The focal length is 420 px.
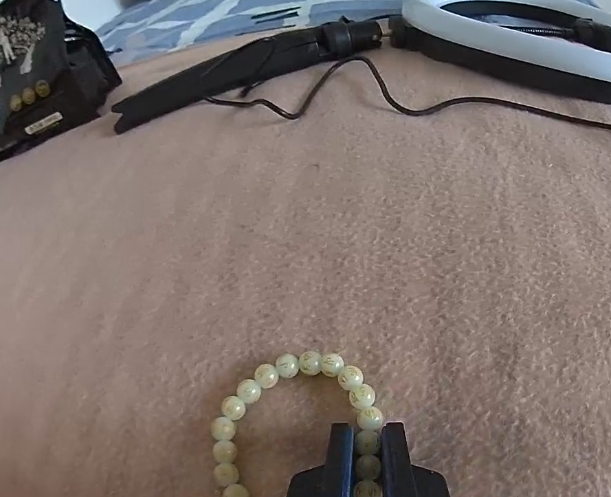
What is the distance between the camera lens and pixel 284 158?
0.724ft

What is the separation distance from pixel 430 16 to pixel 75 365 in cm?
31.3

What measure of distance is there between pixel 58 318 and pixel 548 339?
0.696 feet

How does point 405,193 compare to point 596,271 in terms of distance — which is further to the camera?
point 405,193

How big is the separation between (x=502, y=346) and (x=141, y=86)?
1.201 ft

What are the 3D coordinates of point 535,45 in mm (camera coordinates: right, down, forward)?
(138, -138, 220)

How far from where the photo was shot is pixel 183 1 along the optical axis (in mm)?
700

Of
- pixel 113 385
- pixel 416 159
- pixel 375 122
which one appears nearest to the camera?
pixel 113 385

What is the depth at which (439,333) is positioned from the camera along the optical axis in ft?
0.439

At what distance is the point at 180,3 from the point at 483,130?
0.728 metres

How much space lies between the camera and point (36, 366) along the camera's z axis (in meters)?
0.165

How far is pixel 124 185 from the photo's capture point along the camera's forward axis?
244 mm

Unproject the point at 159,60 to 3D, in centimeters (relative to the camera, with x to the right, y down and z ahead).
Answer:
(-15.3, -19.7, 39.0)

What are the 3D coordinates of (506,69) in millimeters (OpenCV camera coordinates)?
(125, -124, 239)

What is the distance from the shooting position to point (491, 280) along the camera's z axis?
0.472ft

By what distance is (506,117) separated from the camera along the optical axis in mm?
216

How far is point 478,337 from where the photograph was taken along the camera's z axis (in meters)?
0.130

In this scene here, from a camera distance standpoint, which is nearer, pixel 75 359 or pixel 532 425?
pixel 532 425

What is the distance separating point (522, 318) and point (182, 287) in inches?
5.28

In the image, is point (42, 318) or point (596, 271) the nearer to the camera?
point (596, 271)

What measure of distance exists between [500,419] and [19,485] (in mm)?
187

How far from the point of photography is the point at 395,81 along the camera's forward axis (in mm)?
261

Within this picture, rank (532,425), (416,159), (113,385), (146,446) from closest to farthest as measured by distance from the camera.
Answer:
(532,425), (146,446), (113,385), (416,159)
